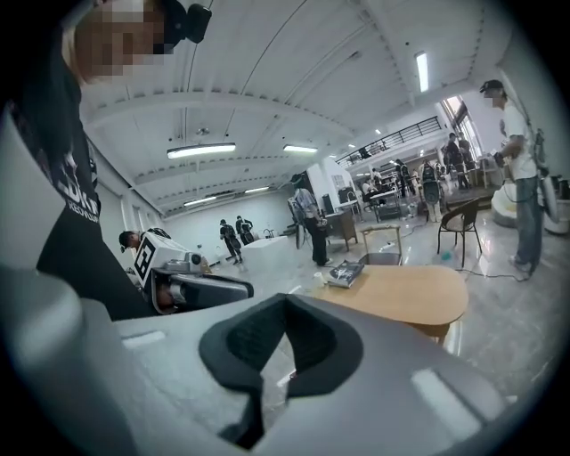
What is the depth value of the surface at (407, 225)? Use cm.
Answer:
I'd say 245 cm.
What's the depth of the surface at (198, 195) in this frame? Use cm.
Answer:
It's about 404 cm away.
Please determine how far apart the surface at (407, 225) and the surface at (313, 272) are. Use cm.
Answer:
Looks like 243 cm.
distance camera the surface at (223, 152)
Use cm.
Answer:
That's 273 cm.
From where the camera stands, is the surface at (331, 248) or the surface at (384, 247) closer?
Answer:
I'd say the surface at (384, 247).
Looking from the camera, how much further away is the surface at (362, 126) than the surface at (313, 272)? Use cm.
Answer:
That's about 93 cm.
